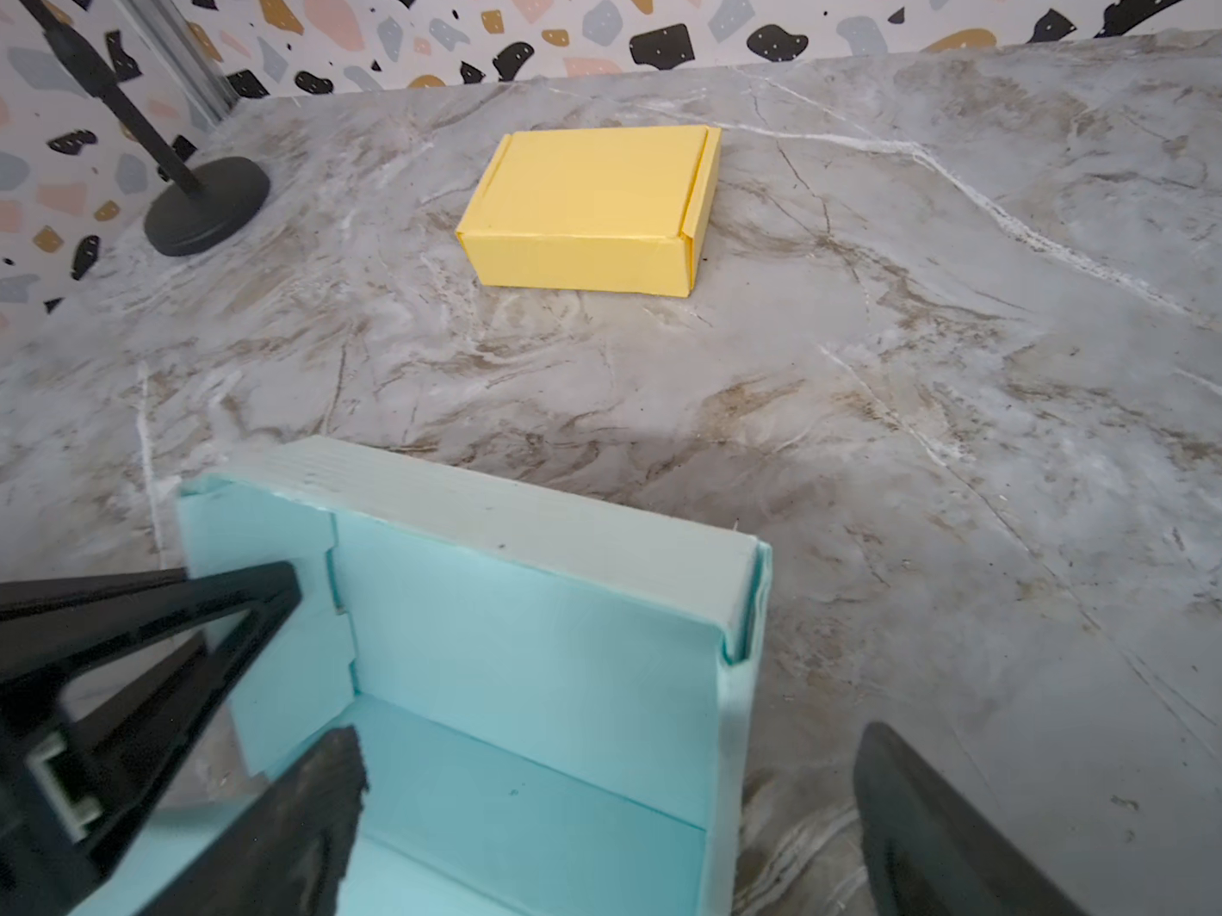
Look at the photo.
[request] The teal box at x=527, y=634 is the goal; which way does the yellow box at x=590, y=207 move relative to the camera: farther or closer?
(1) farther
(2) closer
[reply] (2)
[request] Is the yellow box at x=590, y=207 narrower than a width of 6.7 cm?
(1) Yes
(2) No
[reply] (2)
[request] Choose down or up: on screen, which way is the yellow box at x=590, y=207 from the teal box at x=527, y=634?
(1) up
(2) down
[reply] (1)
